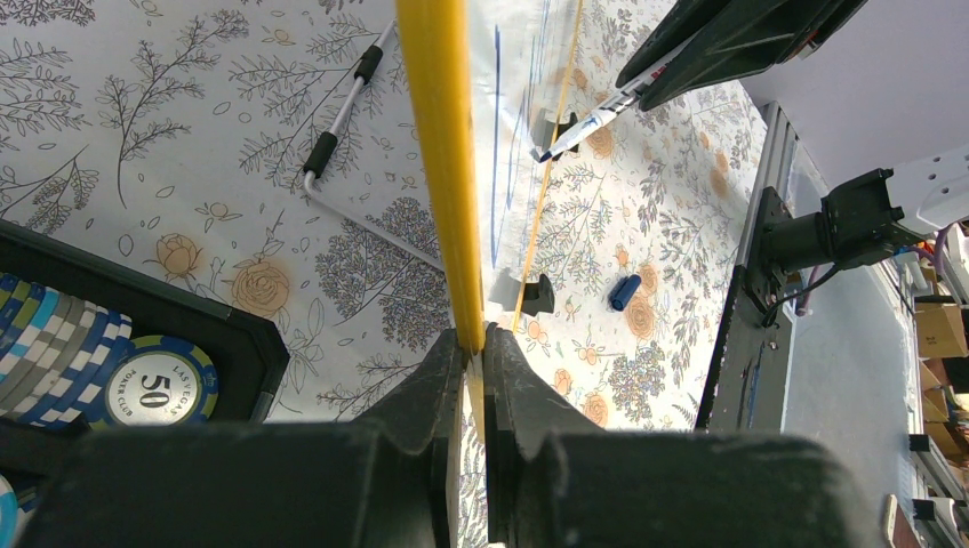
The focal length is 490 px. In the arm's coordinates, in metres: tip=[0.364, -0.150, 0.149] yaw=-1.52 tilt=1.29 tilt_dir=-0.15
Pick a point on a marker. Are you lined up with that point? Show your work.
Marker: pixel (624, 97)
Going straight down, the gripper lands at: (329, 388)
Gap right in the image: about 0.084 m
Gap up in the image: about 0.132 m
Image right, in the arm's axes = (cos(yaw), sin(yaw)) = (cos(-1.52), sin(-1.52)) = (0.051, -0.999)
Image up, in the arm's axes = (-sin(yaw), cos(yaw)) = (0.999, 0.051)
Move = gap right * image right + gap up * image up = 0.084 * (0.051, -0.999) + 0.132 * (0.999, 0.051) = (0.136, -0.077) m
Goal = tip + move = (0.364, -0.150) + (0.136, -0.077) = (0.500, -0.227) m
Distance to move = sqrt(0.136^2 + (-0.077)^2) = 0.156 m
Lined up (within 0.02 m)? 0.156 >= 0.02, so no
